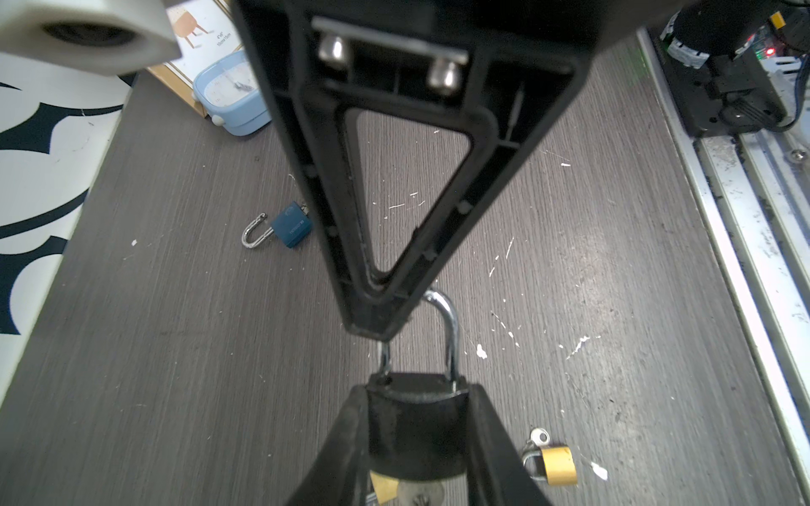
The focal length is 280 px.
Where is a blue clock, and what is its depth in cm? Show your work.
Location: (226, 87)
Edges: (214, 63), (245, 134)
Size in pixels = √((245 − 214)² + (134 − 63)²) = 77 px
True size ≈ 9.6 cm
Depth = focal length × true size / size in pixels = 280 × 9.6 / 77 = 34.9 cm
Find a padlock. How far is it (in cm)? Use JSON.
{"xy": [291, 225], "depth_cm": 29.7}
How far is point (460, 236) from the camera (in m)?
0.07
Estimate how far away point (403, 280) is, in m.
0.08
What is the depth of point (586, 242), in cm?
25.1
